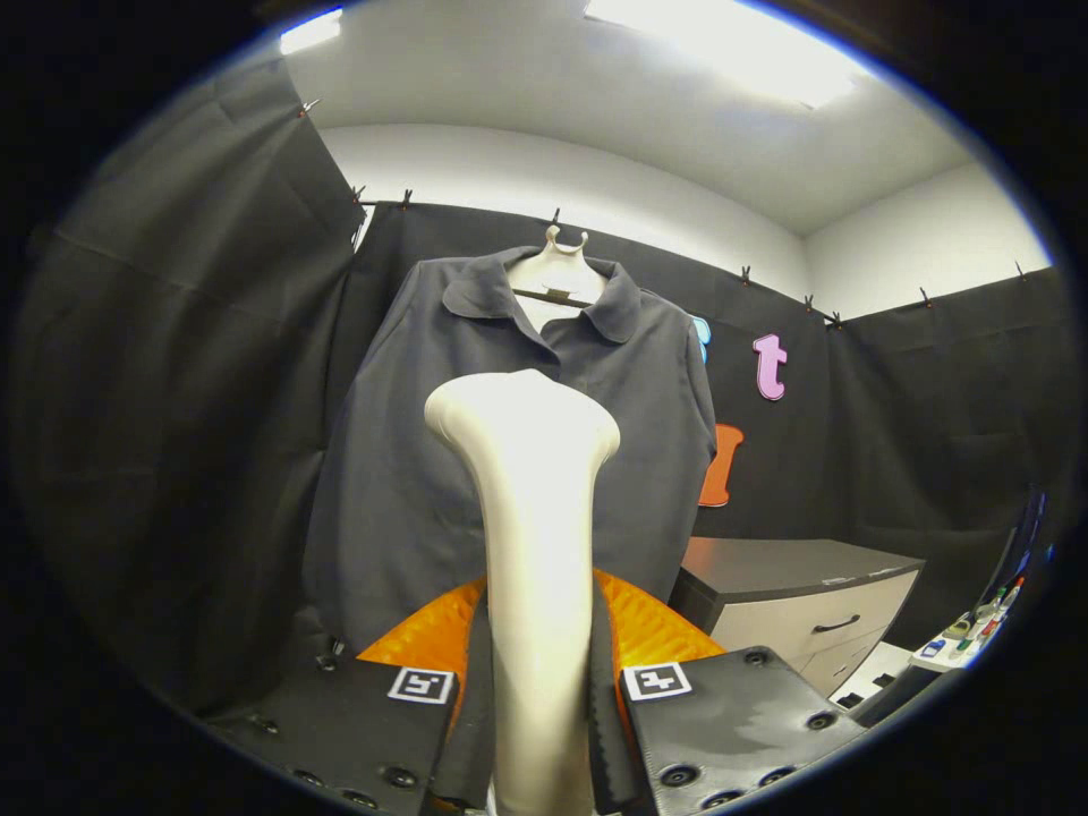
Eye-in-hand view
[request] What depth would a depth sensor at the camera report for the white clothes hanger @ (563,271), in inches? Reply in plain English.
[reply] The range from the camera to the white clothes hanger @ (563,271) is 19.3 inches.
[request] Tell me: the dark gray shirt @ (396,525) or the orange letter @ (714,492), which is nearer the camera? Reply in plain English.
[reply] Of the dark gray shirt @ (396,525) and the orange letter @ (714,492), the one in front from the camera's view is the dark gray shirt.
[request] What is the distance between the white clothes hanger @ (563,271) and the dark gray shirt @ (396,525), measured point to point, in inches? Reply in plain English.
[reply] A straight line from the white clothes hanger @ (563,271) to the dark gray shirt @ (396,525) would be 17.2 inches long.
